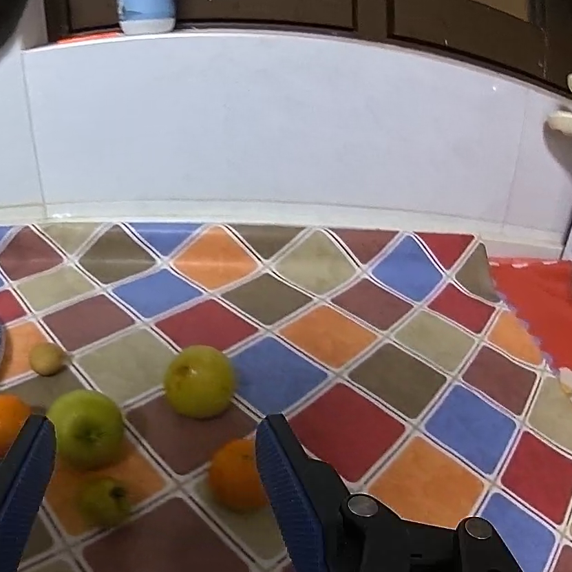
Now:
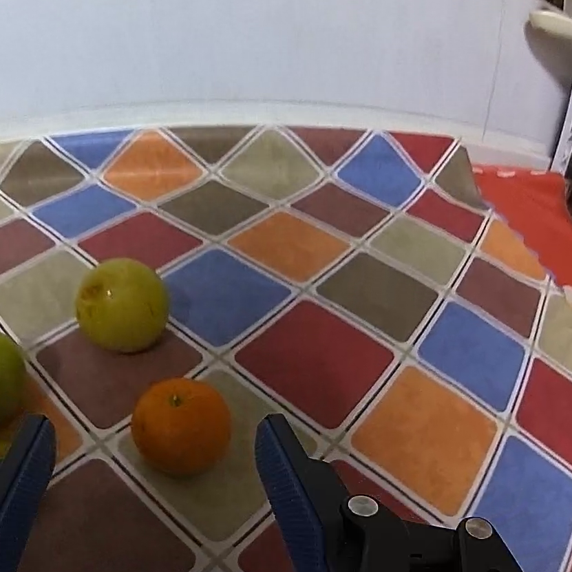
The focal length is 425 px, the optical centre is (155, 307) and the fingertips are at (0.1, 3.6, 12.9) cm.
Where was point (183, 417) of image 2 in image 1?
[249, 467]
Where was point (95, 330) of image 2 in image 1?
[180, 400]
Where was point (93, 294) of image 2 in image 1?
[182, 372]
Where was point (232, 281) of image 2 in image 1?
[281, 365]
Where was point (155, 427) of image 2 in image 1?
[228, 475]
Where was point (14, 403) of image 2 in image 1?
[114, 451]
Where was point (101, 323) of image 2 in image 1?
[186, 395]
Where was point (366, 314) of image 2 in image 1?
[386, 395]
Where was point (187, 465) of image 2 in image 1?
[248, 502]
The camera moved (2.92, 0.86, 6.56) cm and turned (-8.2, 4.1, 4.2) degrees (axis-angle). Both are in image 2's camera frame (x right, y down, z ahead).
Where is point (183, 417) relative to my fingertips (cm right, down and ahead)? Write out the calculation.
In image 1: (249, 467)
Lens distortion: too large to triangulate
Depth by eye ≈ 16.2 cm
Right of the camera = (x − centre x) × depth ÷ focal length = (183 − 155) × 16.2 ÷ 425 = 1.1 cm
Down from the camera = (y − centre y) × depth ÷ focal length = (417 − 307) × 16.2 ÷ 425 = 4.2 cm
From the fingertips = (right, down, depth) − fingertips = (1.1, 4.2, 16.2) − (0.1, 3.6, 12.9) = (1.0, 0.6, 3.3) cm
Would closing now pinch that exact spot? no
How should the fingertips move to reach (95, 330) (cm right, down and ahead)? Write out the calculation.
In image 1: (180, 400)
Lens distortion: small
With the camera's turn undone = (180, 400) rotated by (8.2, -4.1, -4.2) degrees = (154, 337)
Disparity in x = 154 − 95 = 59 px
Pixels from centre = 154 − 155 = -1 px
Depth = (focal length × move right − pixels from centre × move ahead) ÷ disparity = (425 × 2.92 − (-1) × 6.56) ÷ 59 = (1241 − (-6.56)) ÷ 59 = 1247.56 ÷ 59 = 21.1 cm
Right of the camera = (x − centre x) × depth ÷ focal length = (95 − 155) × 21.1 ÷ 425 = -3.0 cm
Down from the camera = (y − centre y) × depth ÷ focal length = (330 − 307) × 21.1 ÷ 425 = 1.1 cm
From the fingertips = (right, down, depth) − fingertips = (-3.0, 1.1, 21.1) − (0.1, 3.6, 12.9) = (-3.1, -2.5, 8.2) cm
Would closing now pinch that exact spot? no
